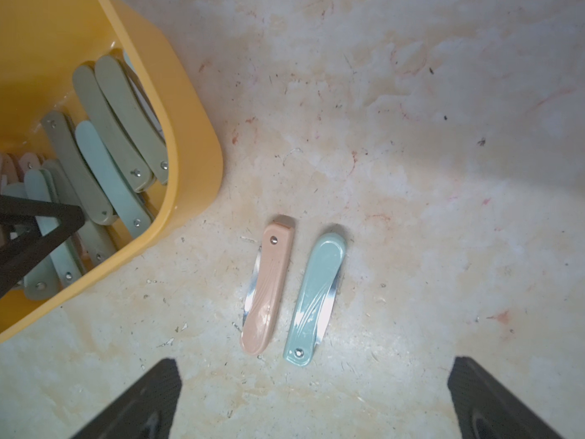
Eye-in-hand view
**Determine the left-right offset of the yellow box at x=44, y=19 from the fingertips. A rough figure will do.**
174 mm left, roughly.

**i need the depth for the teal knife at x=321, y=278
A rough figure will do.**
Depth: 193 mm.

**How much approach distance remains between the fingertips and the yellow box at x=44, y=19? A rough figure will do.**
Around 141 mm to go.

**wrist camera: gripper needs up or down to point at the yellow box at x=44, y=19?**
Head up to aim at the yellow box at x=44, y=19.

